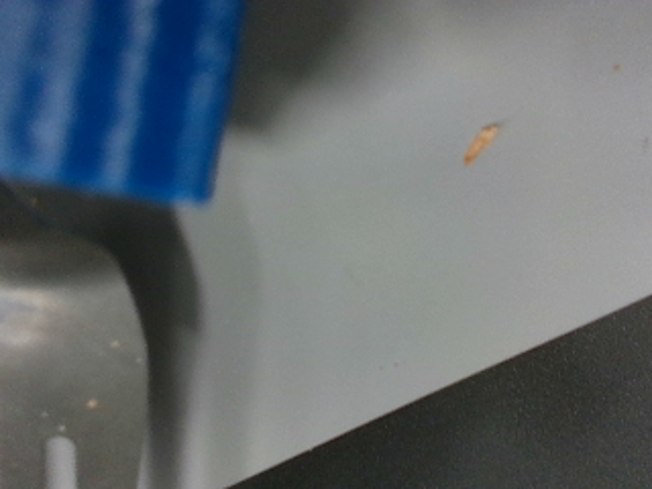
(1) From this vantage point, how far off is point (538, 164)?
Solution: It's 9.0 centimetres away.
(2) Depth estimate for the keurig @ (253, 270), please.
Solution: I can't see the keurig here.
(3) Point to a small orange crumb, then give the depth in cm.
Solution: (481, 141), 8.7 centimetres
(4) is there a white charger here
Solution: No.
